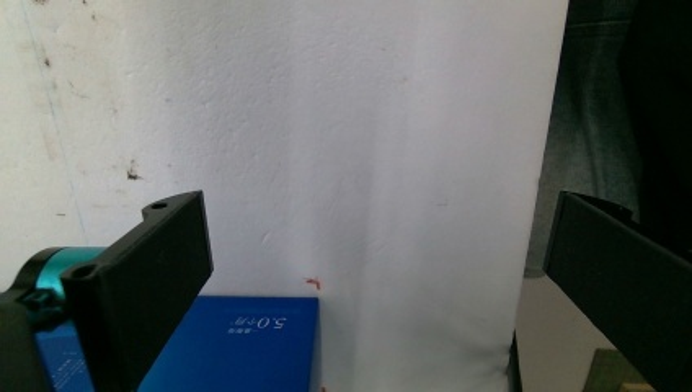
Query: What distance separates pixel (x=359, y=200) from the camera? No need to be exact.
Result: 9 in.
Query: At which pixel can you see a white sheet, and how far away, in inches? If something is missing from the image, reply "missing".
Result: (x=327, y=147), 9 in
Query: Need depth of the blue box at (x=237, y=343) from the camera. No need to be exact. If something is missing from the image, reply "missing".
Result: 8 in.
